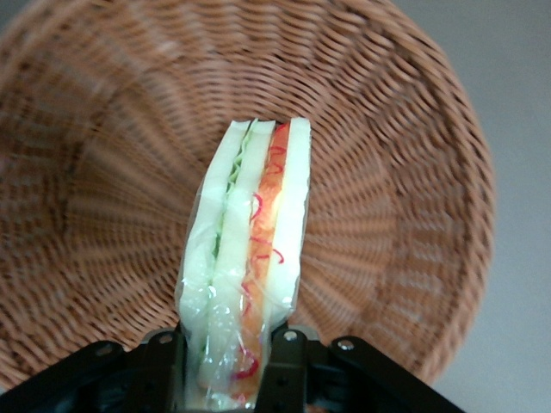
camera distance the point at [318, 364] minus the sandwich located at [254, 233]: -2.8 centimeters
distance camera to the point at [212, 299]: 12.5 centimeters
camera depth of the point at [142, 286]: 21.8 centimeters
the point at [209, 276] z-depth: 12.7 centimeters
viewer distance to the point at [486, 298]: 25.7 centimeters
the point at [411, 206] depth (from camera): 21.8 centimeters
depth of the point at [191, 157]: 21.1 centimeters
